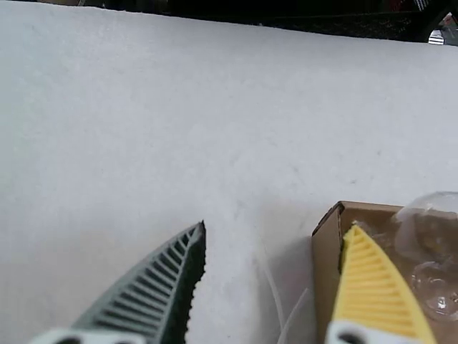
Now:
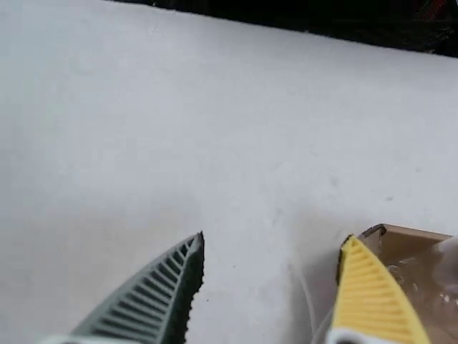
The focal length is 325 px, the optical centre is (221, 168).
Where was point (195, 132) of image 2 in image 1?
[149, 130]
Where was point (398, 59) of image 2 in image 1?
[353, 50]
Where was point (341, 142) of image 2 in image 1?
[301, 132]
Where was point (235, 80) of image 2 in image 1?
[189, 76]
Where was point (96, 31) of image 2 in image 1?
[43, 34]
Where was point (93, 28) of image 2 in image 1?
[40, 32]
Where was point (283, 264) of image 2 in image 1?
[247, 258]
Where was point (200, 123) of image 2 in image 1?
[155, 120]
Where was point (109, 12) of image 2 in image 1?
[57, 16]
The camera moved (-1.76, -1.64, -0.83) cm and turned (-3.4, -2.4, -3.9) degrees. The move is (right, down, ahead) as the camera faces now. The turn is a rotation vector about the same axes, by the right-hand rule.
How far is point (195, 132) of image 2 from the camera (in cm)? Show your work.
Same point in image 1: (149, 130)
Lens distortion: small
With the camera's turn undone = (149, 130) rotated by (3.4, 2.4, 3.9) degrees = (166, 106)
Shift in x = 166 - 195 = -29 px
Pixels from centre = 166 - 221 = -55 px
Depth = (focal length * move right - pixels from centre * move ahead) / shift = (325 * (-1.76) - (-55) * (-0.83)) / (-29) = (-572 - 45.65) / (-29) = -617.65 / (-29) = 21.3 cm
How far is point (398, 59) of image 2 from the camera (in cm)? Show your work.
Same point in image 1: (353, 50)
Lens distortion: small
With the camera's turn undone = (353, 50) rotated by (3.4, 2.4, 3.9) degrees = (381, 35)
Shift in y = 35 - 59 = -24 px
Pixels from centre = 35 - 168 = -133 px
Depth = (focal length * move down - pixels from centre * move ahead) / shift = (325 * (-1.64) - (-133) * (-0.83)) / (-24) = (-533 - 110.39) / (-24) = -643.39 / (-24) = 26.8 cm
